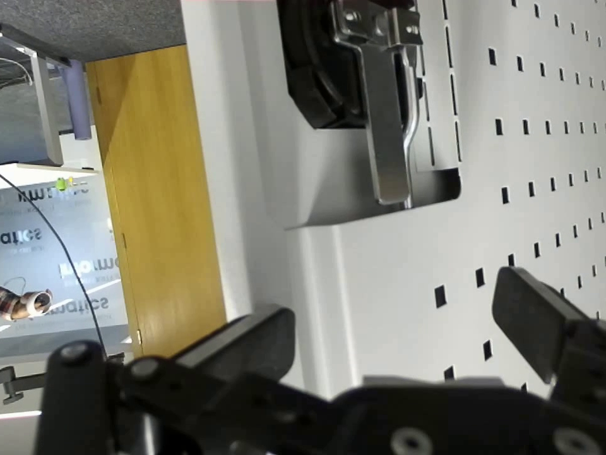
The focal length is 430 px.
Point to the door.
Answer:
(375, 265)

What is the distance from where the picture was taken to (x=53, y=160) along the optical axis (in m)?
2.678

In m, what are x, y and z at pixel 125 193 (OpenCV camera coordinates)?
(-1.262, -0.246, 3.042)

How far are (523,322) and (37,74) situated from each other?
3244mm

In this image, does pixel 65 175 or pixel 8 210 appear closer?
pixel 65 175

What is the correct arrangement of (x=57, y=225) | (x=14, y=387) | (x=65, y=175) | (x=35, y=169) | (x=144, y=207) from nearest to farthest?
1. (x=14, y=387)
2. (x=35, y=169)
3. (x=65, y=175)
4. (x=144, y=207)
5. (x=57, y=225)

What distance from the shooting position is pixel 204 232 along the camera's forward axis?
296.5 cm

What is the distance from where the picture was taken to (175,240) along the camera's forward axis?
3007mm

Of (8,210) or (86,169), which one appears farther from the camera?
(8,210)

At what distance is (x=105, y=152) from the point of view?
119.75 inches

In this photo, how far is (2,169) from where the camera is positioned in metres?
2.275

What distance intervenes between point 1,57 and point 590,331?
3.333m

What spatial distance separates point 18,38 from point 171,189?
1199 mm

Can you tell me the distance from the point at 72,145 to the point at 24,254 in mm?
949

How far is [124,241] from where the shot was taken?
308.5 centimetres

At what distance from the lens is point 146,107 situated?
2.948 metres

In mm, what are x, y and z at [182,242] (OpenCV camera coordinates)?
(-842, 104, 2999)

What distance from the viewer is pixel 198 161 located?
292.3 centimetres
